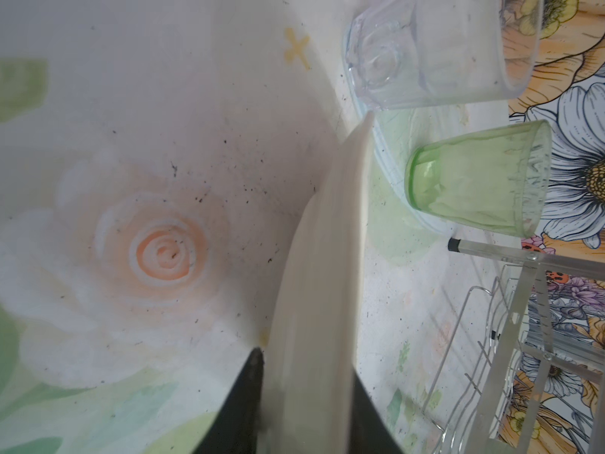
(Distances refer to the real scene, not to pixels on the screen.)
Q: distance between the point at (x=193, y=270) and the point at (x=194, y=172)? Roughly is fine. Use a full sentence.
Answer: The actual distance between the point at (x=193, y=270) and the point at (x=194, y=172) is close to 48 millimeters.
What's the depth of the point at (x=430, y=406) in this frame? Roughly is fine. Use a full sentence.
Answer: In this image, the depth of the point at (x=430, y=406) is roughly 371 millimeters.
Which lies at a shorter distance from the camera: the point at (x=228, y=353) or the point at (x=194, y=172)? Use a full sentence.
Answer: Of the point at (x=228, y=353) and the point at (x=194, y=172), the one in front from the camera's view is the point at (x=194, y=172).
How far does the point at (x=377, y=183) lie from the point of view of this shot? Roughly is fine. Use a full sentence.
Answer: Looking through the camera, the point at (x=377, y=183) is about 222 millimeters away.
Tell me the distance between the camera and the point at (x=193, y=270). Roughly is fine. Use a full sentence.
Answer: From the viewpoint of this photo, the point at (x=193, y=270) is 134 millimeters away.
What's the camera's distance to the point at (x=28, y=410)? Roughly is fine. Use a full sentence.
Answer: Looking through the camera, the point at (x=28, y=410) is about 102 millimeters away.
Where along the depth axis is the point at (x=138, y=117), counting from the camera? Roughly is fine. Use a full sentence.
Answer: The photo places the point at (x=138, y=117) at a depth of 109 millimeters.
